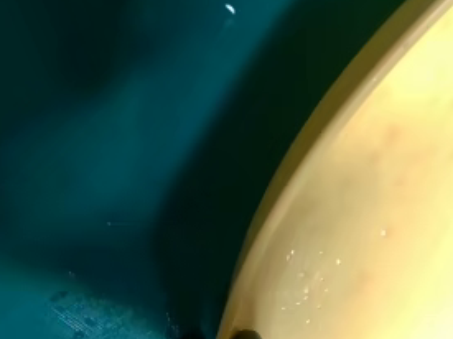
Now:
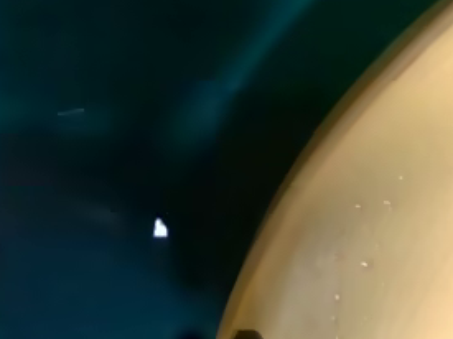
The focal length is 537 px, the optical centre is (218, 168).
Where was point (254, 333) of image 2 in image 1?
on the gripper
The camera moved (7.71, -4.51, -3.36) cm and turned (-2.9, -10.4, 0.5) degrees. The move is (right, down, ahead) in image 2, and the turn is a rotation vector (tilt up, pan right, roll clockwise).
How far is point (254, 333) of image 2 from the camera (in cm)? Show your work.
In image 1: it moves with the camera, so can't triangulate
Depth by eye: about 9.2 cm
